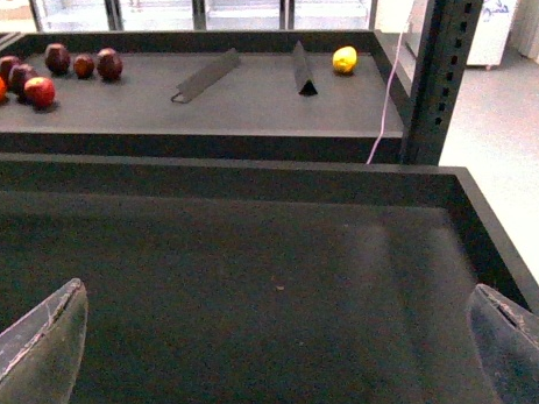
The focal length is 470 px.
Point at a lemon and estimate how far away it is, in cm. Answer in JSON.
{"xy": [344, 61], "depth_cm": 131.0}
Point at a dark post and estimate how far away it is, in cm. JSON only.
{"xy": [448, 27], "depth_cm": 65.5}
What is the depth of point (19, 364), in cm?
7.3
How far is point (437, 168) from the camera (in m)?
0.781
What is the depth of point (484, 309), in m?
0.095
